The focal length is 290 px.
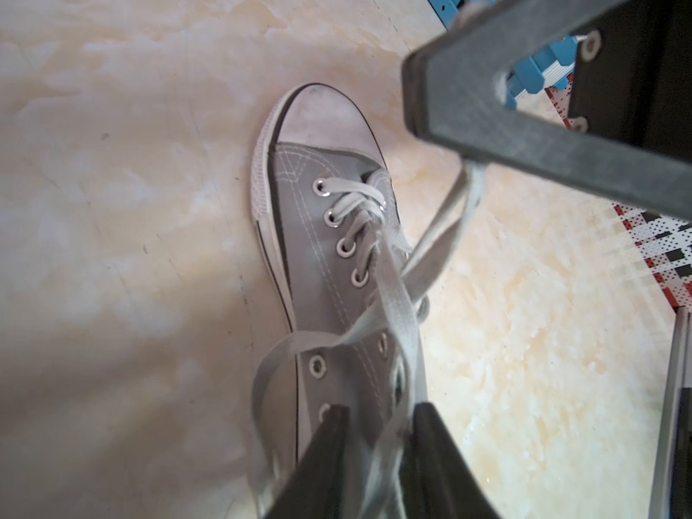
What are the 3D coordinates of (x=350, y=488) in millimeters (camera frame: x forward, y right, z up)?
(82, 2, -60)

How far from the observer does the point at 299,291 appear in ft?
0.43

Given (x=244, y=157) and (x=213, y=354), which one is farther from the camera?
(x=244, y=157)

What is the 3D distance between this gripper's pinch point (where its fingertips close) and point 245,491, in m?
0.07

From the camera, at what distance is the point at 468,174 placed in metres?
0.06

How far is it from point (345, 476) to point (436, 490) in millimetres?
32

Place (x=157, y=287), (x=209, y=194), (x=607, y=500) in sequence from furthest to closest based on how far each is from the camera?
1. (x=607, y=500)
2. (x=209, y=194)
3. (x=157, y=287)

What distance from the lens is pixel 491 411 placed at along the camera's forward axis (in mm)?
201

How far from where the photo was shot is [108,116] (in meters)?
0.15

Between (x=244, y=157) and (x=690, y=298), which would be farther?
(x=690, y=298)

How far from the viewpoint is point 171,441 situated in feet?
0.41

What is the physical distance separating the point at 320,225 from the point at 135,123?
10.9 cm

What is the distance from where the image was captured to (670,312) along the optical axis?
1.435 feet

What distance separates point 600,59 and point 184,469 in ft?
0.64

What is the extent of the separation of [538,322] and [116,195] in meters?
0.32

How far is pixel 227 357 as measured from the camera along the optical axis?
0.468 feet

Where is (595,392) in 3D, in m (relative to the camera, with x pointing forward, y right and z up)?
(0.266, 0.249, -0.124)

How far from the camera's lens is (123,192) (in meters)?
0.15

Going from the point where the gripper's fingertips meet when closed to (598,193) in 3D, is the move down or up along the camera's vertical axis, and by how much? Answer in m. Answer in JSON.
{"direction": "up", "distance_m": 0.063}

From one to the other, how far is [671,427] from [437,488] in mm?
463

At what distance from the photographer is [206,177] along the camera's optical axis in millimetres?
165

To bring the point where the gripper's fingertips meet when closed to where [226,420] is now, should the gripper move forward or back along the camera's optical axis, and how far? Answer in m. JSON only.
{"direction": "forward", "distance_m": 0.040}

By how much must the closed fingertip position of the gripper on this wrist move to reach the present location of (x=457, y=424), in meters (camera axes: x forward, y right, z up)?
(0.090, 0.063, -0.052)

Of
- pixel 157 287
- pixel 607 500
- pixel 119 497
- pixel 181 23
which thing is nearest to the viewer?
pixel 119 497

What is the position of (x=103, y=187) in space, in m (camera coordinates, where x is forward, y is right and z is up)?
(0.144, -0.108, 0.031)

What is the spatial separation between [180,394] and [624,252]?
59.4 centimetres

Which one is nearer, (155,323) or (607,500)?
(155,323)
